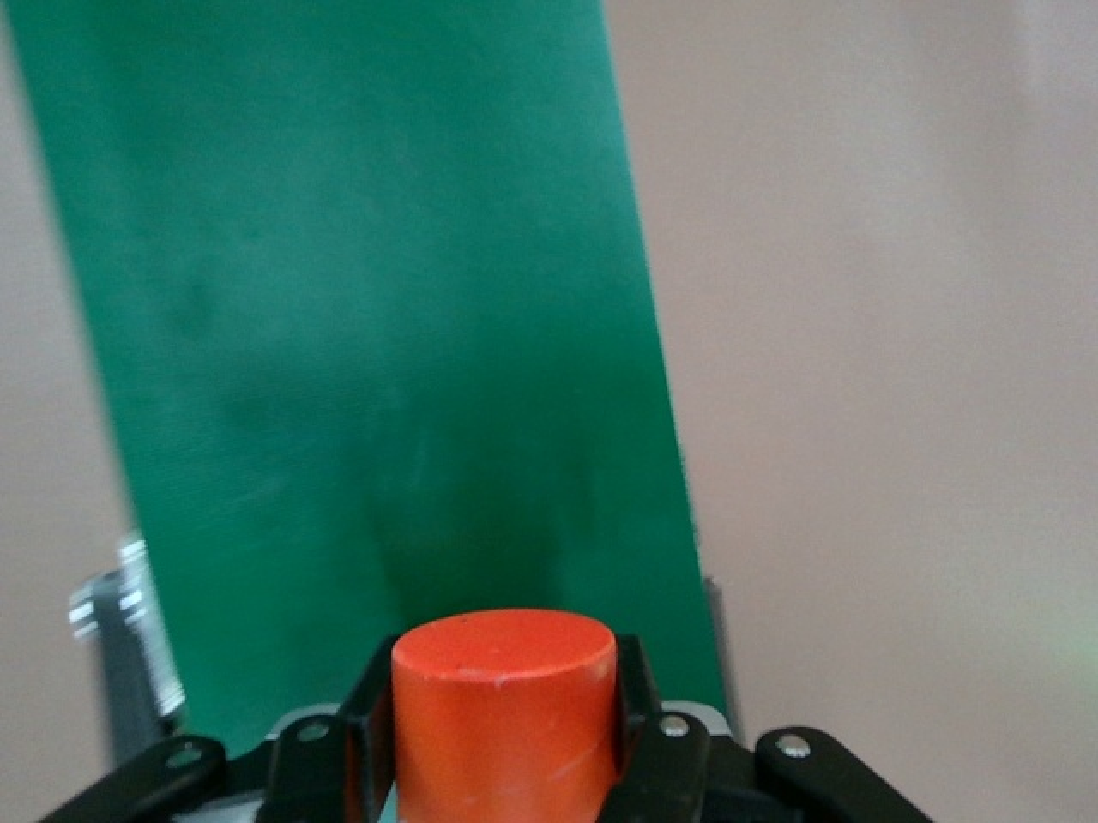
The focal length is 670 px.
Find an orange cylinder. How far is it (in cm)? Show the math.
Location: (505, 715)
Endpoints: (395, 715), (615, 715)
Size in pixels = 615 - 395 = 220 px
Real size ≈ 4.2 cm
Distance = focal length × real size / size in pixels = 670 × 4.2 / 220 = 12.8 cm
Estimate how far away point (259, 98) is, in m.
0.167
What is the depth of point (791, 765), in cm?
10.2
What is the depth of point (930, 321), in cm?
31.5
